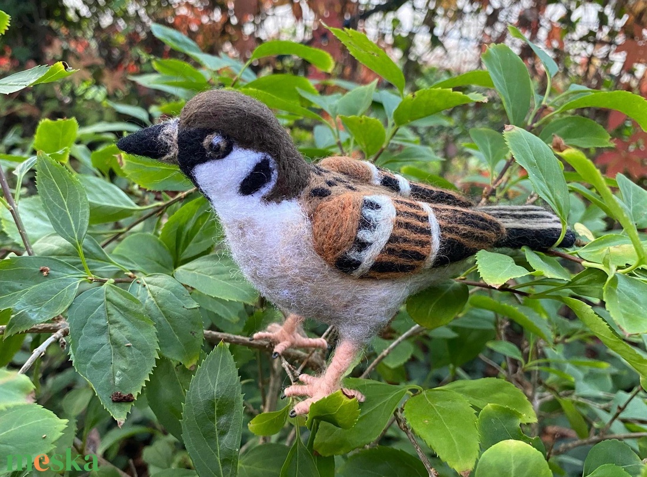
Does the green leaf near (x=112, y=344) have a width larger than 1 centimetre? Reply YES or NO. YES.
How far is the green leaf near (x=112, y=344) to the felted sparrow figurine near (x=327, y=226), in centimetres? 7 centimetres.
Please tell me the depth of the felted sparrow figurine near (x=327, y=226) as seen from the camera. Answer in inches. 7 inches.
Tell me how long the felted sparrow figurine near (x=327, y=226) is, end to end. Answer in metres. 0.14 metres.
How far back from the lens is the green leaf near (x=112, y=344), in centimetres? 16 centimetres.
